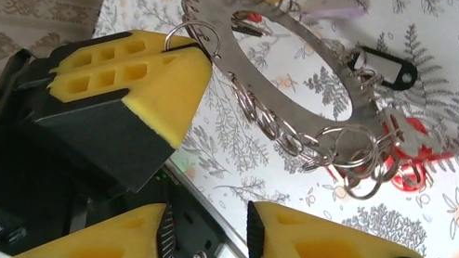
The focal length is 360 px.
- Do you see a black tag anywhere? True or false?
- True.
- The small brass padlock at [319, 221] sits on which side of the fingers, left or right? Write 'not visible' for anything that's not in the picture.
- not visible
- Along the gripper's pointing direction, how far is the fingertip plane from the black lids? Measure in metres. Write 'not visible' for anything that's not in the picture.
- not visible
